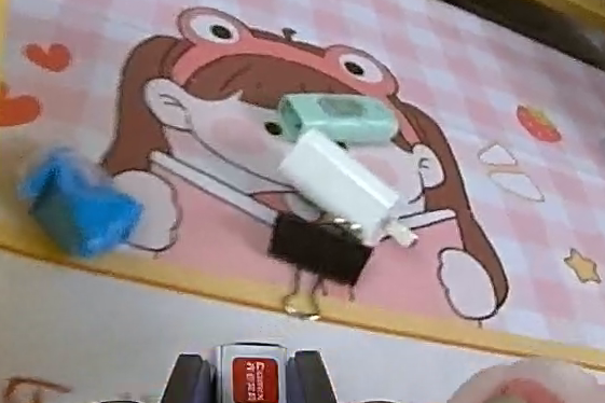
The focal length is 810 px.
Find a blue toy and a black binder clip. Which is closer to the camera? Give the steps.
Blue toy: at (80, 206), depth: about 29.6 cm
Black binder clip: at (319, 252), depth: about 34.8 cm
Depths: 29.6 < 34.8
Answer: blue toy
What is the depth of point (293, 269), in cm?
35.0
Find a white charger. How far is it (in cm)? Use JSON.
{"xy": [340, 177], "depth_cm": 34.5}
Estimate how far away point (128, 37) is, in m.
0.433
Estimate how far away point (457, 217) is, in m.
0.426
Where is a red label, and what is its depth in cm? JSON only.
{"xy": [257, 381], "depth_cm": 12.6}
